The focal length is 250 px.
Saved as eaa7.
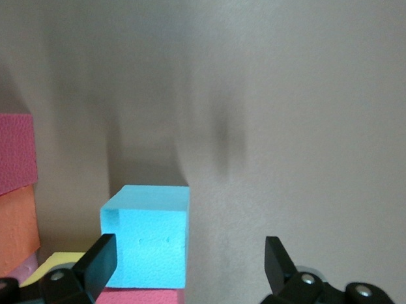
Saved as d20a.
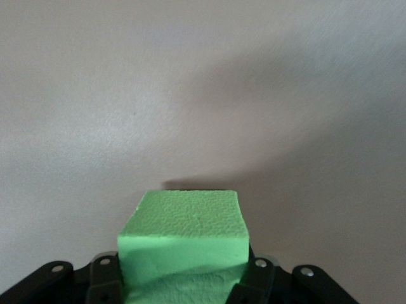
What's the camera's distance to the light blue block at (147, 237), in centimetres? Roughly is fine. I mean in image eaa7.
17 cm
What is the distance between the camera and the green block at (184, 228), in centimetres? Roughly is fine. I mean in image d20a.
12 cm
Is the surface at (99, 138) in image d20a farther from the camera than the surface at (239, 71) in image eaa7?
No
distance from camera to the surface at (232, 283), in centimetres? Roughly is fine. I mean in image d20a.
12 cm
